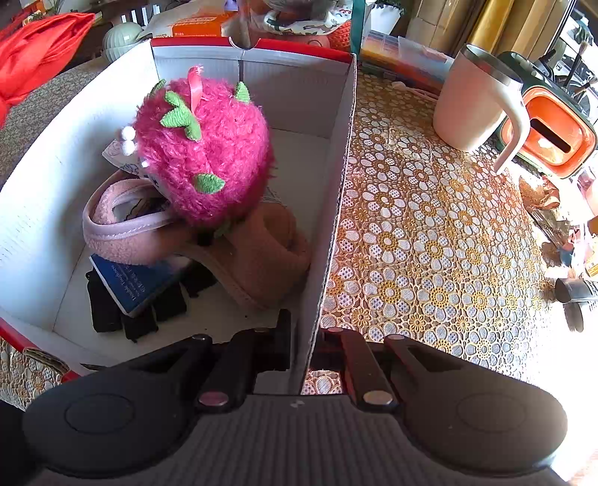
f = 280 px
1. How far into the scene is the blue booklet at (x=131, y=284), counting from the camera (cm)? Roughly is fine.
16
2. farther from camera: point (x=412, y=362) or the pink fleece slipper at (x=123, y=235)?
pink fleece slipper at (x=123, y=235)
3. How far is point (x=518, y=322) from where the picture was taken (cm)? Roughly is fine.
21
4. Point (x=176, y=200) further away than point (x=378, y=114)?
No.
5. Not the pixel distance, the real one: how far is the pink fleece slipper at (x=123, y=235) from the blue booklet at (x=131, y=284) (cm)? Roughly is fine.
4
